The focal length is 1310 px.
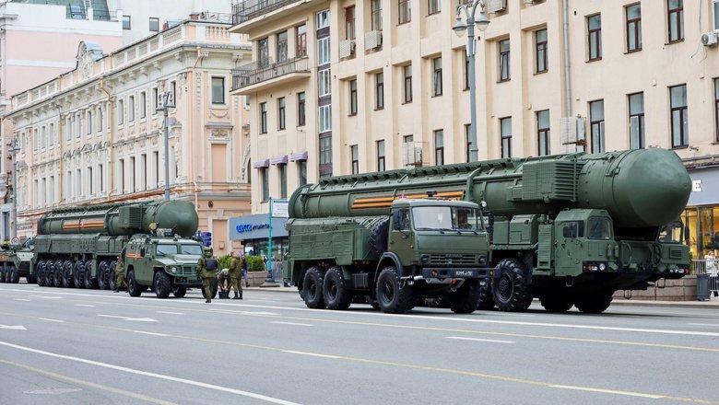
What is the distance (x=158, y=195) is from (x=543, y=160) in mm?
47177

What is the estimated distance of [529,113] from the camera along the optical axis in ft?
149

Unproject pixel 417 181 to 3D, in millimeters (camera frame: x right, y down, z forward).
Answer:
(1394, -502, 31781)

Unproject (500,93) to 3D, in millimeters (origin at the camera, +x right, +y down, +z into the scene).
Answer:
(5024, -3904, 46938)

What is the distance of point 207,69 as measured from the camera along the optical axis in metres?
70.4

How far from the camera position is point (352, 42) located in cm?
5544

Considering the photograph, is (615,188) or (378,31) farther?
(378,31)

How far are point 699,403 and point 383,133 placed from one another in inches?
1670

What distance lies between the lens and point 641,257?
92.9 feet

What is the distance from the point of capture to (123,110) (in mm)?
79062

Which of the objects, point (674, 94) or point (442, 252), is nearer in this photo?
point (442, 252)

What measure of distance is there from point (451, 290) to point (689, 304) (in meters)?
8.43

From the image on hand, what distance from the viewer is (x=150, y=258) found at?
141ft

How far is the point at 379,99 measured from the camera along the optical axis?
5453cm

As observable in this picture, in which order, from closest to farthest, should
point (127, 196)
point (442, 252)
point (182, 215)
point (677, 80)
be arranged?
point (442, 252)
point (677, 80)
point (182, 215)
point (127, 196)

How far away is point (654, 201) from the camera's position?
27.7 meters

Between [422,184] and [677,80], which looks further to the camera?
[677,80]

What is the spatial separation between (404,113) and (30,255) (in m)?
24.2

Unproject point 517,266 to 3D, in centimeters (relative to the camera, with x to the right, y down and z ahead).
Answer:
(354, 143, 2941)

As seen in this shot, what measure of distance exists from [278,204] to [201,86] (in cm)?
1924

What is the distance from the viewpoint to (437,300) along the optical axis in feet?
100

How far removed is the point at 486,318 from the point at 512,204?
4.36 m

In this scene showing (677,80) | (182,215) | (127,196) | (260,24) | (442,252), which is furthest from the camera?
(127,196)
